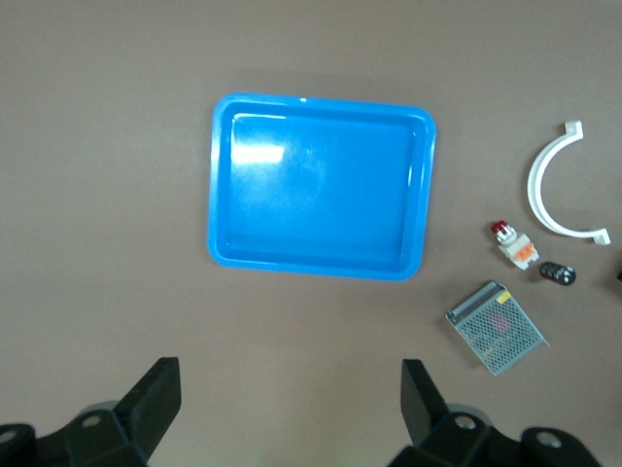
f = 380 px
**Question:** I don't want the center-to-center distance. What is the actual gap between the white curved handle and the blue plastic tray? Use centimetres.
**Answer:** 15.8

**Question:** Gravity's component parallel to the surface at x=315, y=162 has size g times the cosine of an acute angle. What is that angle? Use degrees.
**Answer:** 90

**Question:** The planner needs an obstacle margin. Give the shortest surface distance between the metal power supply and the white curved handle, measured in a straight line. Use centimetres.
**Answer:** 11.1

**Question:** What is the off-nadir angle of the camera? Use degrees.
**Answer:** 7

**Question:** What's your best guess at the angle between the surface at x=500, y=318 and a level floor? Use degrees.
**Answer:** 6

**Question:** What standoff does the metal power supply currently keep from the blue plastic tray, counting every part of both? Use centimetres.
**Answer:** 9.6

